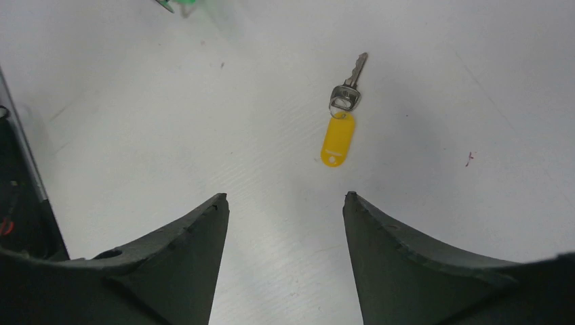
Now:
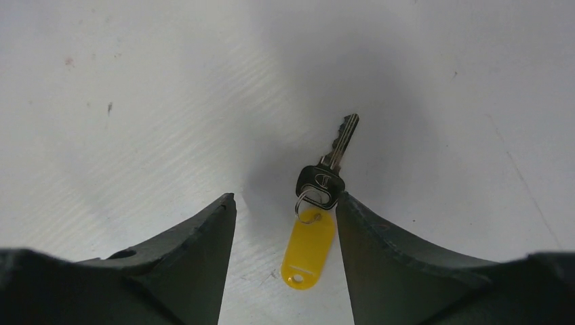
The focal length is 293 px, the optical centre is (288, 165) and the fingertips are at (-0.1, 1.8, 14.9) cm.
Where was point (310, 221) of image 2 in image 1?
[339, 117]
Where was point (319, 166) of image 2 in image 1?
[344, 85]
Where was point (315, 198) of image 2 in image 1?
[342, 105]
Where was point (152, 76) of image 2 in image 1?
[247, 45]
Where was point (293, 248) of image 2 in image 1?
[328, 138]
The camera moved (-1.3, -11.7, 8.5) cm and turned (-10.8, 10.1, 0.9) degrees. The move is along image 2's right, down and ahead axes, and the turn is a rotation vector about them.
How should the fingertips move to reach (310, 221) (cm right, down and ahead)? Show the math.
In image 1: (339, 117)
Lens distortion: small
Without the rotation = (339, 117) rotated by (10.8, -10.1, -0.9) degrees = (287, 58)
Shift in y = 58 - 221 = -163 px
Pixels from centre = 58 - 165 = -107 px
Depth = (focal length * move down - pixels from centre * move ahead) / shift = (293 * (-11.7) - (-107) * 8.5) / (-163) = (-3428.1 - (-909.5)) / (-163) = -2518.6 / (-163) = 15.5 cm
Right of the camera = (x - centre x) * depth / focal length = (310 - 288) * 15.5 / 293 = 1.2 cm
Down from the camera = (y - centre y) * depth / focal length = (221 - 165) * 15.5 / 293 = 3.0 cm
From the fingertips = (right, down, depth) - fingertips = (1.2, 3.0, 15.5) - (-0.1, 1.8, 14.9) = (1.3, 1.2, 0.6) cm
Is that point where the fingertips would close? maybe
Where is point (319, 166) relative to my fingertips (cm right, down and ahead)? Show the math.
In image 1: (344, 85)
Lens distortion: small
Without the rotation = (344, 85) rotated by (10.8, -10.1, -0.9) degrees = (292, 23)
Shift in y = 23 - 166 = -143 px
Pixels from centre = 23 - 165 = -142 px
Depth = (focal length * move down - pixels from centre * move ahead) / shift = (293 * (-11.7) - (-142) * 8.5) / (-143) = (-3428.1 - (-1207)) / (-143) = -2221.1 / (-143) = 15.5 cm
Right of the camera = (x - centre x) * depth / focal length = (319 - 288) * 15.5 / 293 = 1.6 cm
Down from the camera = (y - centre y) * depth / focal length = (166 - 165) * 15.5 / 293 = 0.1 cm
From the fingertips = (right, down, depth) - fingertips = (1.6, 0.1, 15.5) - (-0.1, 1.8, 14.9) = (1.7, -1.7, 0.6) cm
Is that point where the fingertips would close? no
